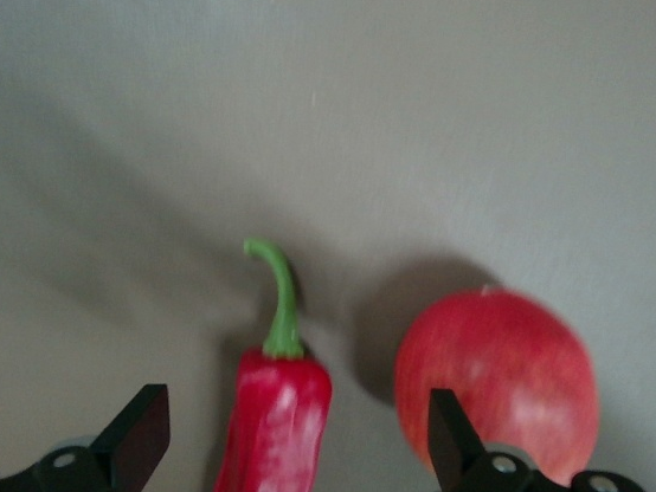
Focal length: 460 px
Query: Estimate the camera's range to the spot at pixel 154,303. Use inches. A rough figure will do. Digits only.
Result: 8
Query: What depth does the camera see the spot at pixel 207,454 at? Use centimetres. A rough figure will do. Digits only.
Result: 22
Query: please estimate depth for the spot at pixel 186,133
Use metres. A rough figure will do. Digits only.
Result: 0.19
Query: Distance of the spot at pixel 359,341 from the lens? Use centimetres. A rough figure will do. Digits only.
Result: 21
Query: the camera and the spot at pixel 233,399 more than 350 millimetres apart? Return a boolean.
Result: false
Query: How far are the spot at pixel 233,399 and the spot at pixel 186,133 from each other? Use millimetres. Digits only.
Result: 121
